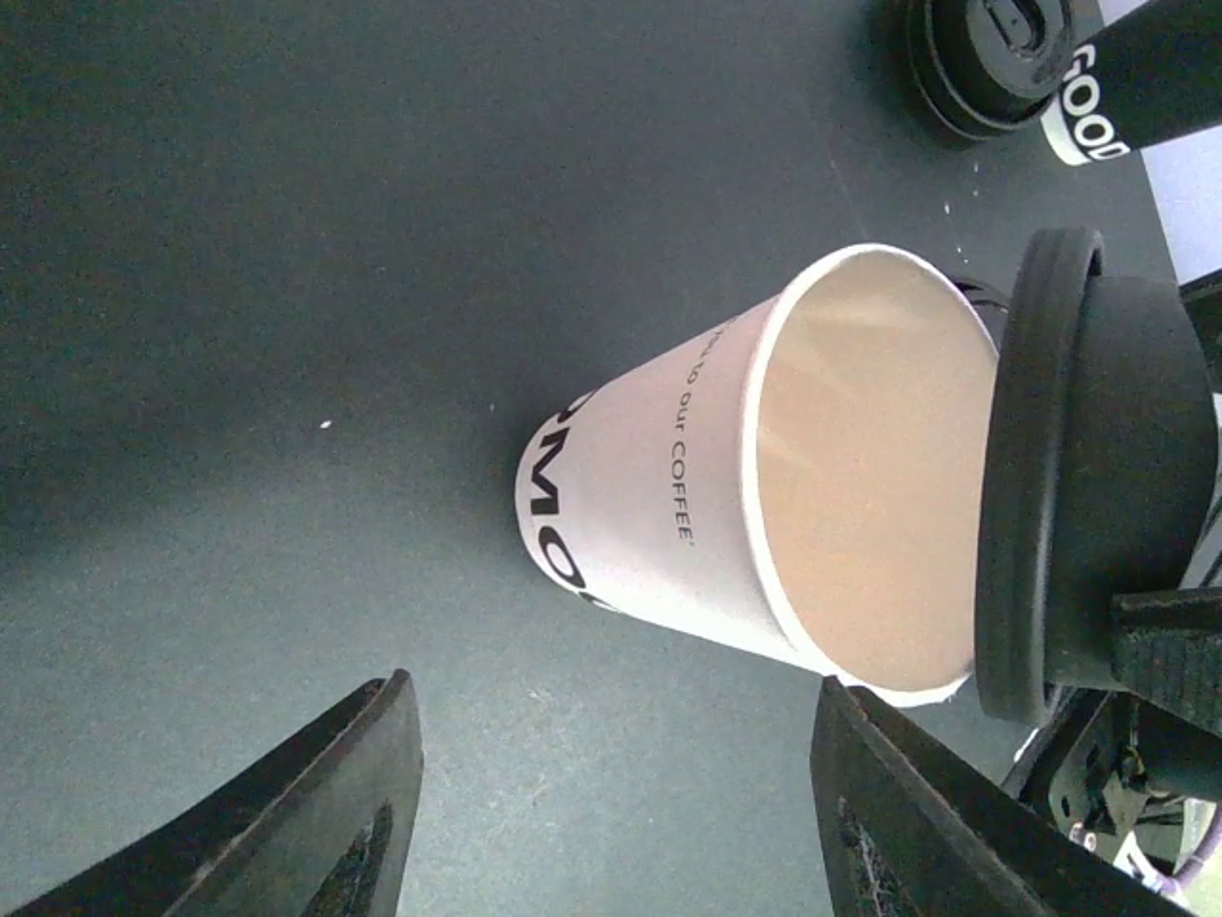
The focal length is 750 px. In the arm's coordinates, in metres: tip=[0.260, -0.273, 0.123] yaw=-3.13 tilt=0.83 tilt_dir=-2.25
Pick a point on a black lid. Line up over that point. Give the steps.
Black lid: at (1100, 459)
Spot straight below the gripper: (358, 653)
Gap right in the image ≈ 0.059 m
Gap up in the image ≈ 0.035 m
Image right, in the arm's axes = (cos(yaw), sin(yaw)) = (cos(-3.13), sin(-3.13)) = (-1.000, -0.012)
Image up, in the arm's axes = (-sin(yaw), cos(yaw)) = (0.012, -1.000)
Move = gap right × image right + gap up × image up = 0.059 × (-1.000, -0.012) + 0.035 × (0.012, -1.000) = (-0.059, -0.036) m
New position = tip + move = (0.260, -0.273) + (-0.059, -0.036) = (0.201, -0.309) m
Length of the move = √((-0.059)² + (-0.036)²) = 0.069 m
Lined up already (within 0.02 m)? 0.069 ≥ 0.02, so no
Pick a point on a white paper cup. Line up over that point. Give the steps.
White paper cup: at (646, 476)
Spot straight below the gripper: (358, 653)
Gap right in the image ≈ 0.033 m
Gap up in the image ≈ 0.040 m
Image right, in the arm's axes = (cos(yaw), sin(yaw)) = (cos(-3.13), sin(-3.13)) = (-1.000, -0.012)
Image up, in the arm's axes = (-sin(yaw), cos(yaw)) = (0.012, -1.000)
Move = gap right × image right + gap up × image up = 0.033 × (-1.000, -0.012) + 0.040 × (0.012, -1.000) = (-0.033, -0.040) m
New position = tip + move = (0.260, -0.273) + (-0.033, -0.040) = (0.227, -0.313) m
Length of the move = √((-0.033)² + (-0.040)²) = 0.052 m
Lined up already (within 0.02 m)? 0.052 ≥ 0.02, so no
